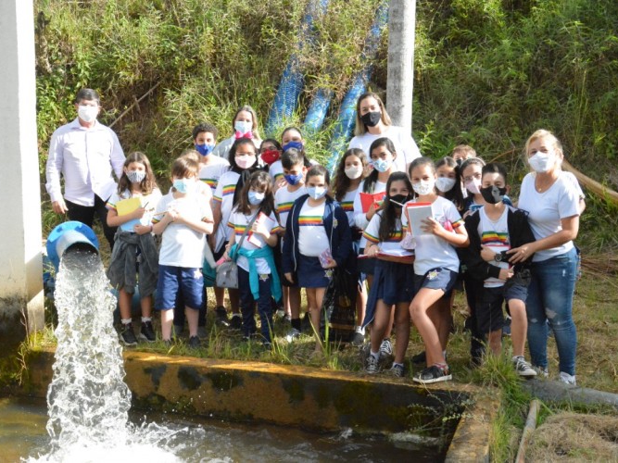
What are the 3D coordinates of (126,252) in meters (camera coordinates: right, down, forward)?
(-1.45, 0.17, 6.42)

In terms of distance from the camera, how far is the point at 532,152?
5.07 metres

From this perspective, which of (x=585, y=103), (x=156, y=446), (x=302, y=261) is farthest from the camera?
(x=585, y=103)

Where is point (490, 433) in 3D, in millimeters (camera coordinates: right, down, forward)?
(996, 1110, 4421)

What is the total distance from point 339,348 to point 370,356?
0.59 m

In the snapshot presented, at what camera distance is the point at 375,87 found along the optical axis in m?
9.94

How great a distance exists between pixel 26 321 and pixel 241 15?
5.94 metres

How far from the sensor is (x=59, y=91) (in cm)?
1066

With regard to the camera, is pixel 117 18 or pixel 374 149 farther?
pixel 117 18

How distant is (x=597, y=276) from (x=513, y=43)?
341 centimetres

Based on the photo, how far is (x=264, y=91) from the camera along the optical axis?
10.1 metres

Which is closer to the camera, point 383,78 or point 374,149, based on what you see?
point 374,149

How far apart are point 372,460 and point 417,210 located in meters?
1.57

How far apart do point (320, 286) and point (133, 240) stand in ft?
5.08

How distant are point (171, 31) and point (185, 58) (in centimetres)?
55

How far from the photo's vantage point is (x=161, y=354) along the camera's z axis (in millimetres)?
5806

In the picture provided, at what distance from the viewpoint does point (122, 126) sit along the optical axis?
34.6ft

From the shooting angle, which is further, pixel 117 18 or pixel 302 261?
pixel 117 18

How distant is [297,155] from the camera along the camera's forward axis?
6220 mm

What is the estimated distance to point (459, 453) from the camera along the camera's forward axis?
13.9 ft

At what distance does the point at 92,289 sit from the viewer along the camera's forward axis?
596 centimetres

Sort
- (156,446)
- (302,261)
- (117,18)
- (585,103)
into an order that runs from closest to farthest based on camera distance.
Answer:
(156,446), (302,261), (585,103), (117,18)

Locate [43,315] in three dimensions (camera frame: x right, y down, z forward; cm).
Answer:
(-200, 63, 610)
